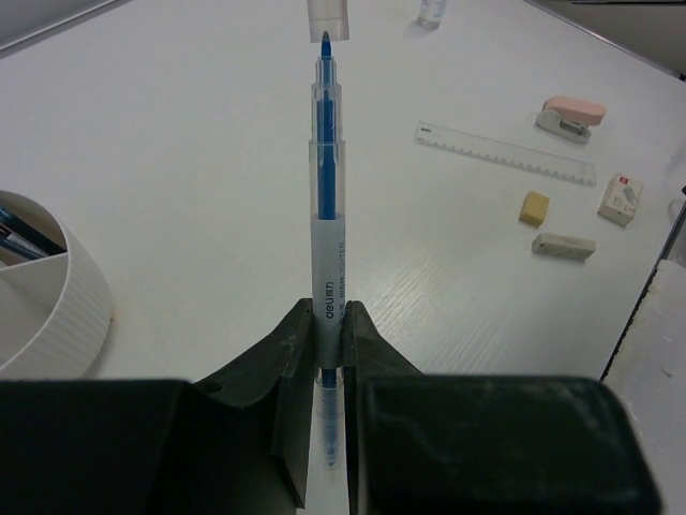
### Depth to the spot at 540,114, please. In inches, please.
19.4 in

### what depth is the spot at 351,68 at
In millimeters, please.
523 mm

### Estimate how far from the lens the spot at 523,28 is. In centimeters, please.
60.2 cm

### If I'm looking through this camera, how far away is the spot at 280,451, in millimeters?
74 mm

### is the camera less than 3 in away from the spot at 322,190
nope

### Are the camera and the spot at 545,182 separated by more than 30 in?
nope

